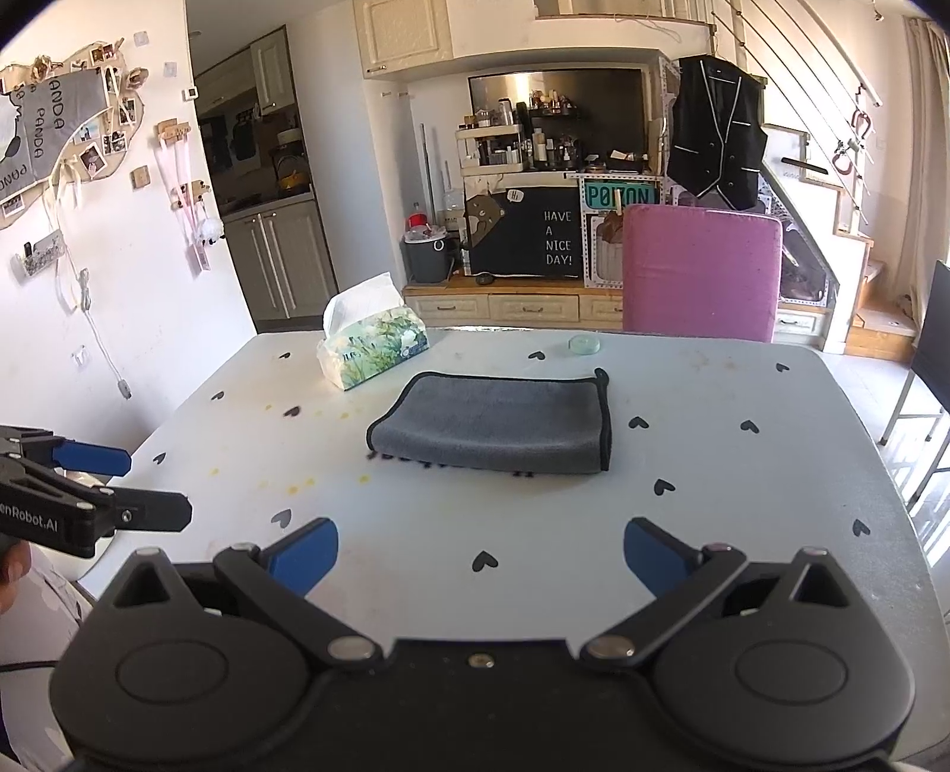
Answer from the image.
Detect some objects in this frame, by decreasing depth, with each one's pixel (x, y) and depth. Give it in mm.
- gray trash bin: [430, 260]; 2326 mm
- black letter board: [538, 233]; 2090 mm
- green license plate: [599, 195]; 1834 mm
- pink chair: [688, 271]; 1697 mm
- black vest: [718, 141]; 1448 mm
- tissue pack: [369, 347]; 677 mm
- gray cloth: [497, 424]; 559 mm

